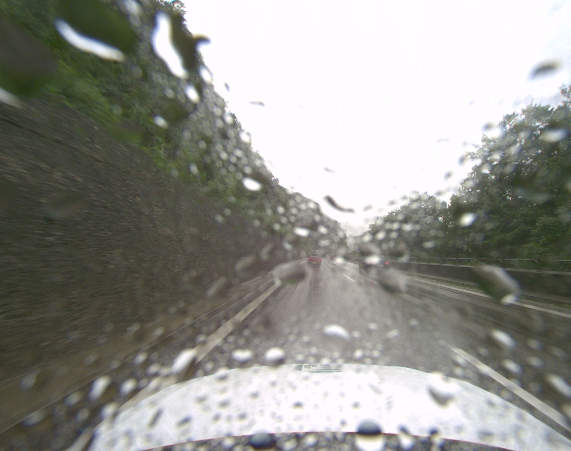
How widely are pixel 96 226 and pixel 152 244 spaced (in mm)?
1608

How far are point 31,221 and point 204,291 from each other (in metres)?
5.24

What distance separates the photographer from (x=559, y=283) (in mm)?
8484

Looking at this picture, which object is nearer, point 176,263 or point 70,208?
point 70,208

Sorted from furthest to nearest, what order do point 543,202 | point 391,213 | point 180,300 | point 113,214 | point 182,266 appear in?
point 391,213 > point 543,202 > point 182,266 > point 180,300 > point 113,214

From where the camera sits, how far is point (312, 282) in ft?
113

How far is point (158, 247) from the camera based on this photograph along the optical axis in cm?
743

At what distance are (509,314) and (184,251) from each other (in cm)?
866

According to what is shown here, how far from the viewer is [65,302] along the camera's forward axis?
4432mm

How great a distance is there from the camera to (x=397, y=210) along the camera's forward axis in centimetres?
6909

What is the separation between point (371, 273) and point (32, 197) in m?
18.9

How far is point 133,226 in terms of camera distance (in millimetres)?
6687

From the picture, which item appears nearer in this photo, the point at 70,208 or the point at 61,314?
the point at 61,314

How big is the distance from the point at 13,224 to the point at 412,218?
210 feet

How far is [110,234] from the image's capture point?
5.93 metres

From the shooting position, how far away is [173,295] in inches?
283

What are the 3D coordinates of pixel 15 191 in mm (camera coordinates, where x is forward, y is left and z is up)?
(4317, 3507, 405)

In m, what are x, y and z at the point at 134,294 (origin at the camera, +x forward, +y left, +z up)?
(5.81, 2.81, -1.31)

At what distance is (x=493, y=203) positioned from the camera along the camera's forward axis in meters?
31.3

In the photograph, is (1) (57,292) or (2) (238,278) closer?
(1) (57,292)

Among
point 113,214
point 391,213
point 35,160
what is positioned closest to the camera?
point 35,160

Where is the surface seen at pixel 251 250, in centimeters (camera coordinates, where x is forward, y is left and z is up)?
(1805, 197, -153)

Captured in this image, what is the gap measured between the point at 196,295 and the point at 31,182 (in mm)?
4703
